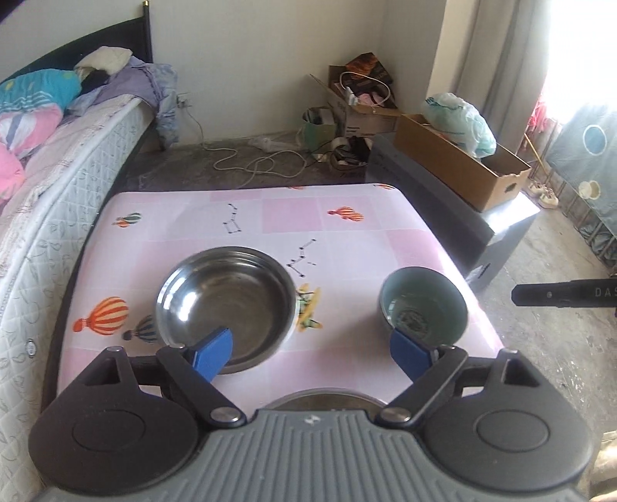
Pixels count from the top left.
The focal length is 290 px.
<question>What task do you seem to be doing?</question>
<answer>Handling dishes on a table</answer>
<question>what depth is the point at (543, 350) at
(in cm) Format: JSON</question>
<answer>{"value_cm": 83.8}</answer>
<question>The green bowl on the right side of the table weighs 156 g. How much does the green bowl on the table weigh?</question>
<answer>156 g</answer>
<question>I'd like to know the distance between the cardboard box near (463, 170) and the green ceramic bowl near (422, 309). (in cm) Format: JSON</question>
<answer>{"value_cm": 52.7}</answer>
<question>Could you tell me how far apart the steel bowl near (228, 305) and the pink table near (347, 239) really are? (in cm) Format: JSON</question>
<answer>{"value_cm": 21.4}</answer>
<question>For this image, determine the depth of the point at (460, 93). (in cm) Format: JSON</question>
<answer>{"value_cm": 104.5}</answer>
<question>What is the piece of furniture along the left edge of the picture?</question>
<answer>It is a bed with a bare, light-coloured mattress.</answer>
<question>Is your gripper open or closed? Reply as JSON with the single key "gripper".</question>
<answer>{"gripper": "open"}</answer>
